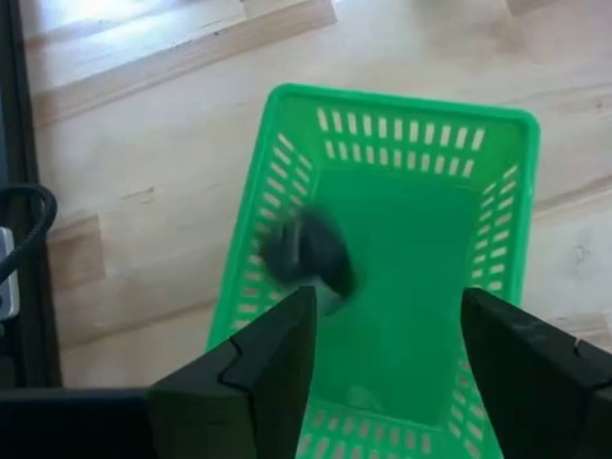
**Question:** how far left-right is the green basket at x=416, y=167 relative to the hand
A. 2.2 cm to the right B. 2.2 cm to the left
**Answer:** A

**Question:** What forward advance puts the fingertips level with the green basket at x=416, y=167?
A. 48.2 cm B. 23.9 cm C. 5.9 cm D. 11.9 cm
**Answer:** D

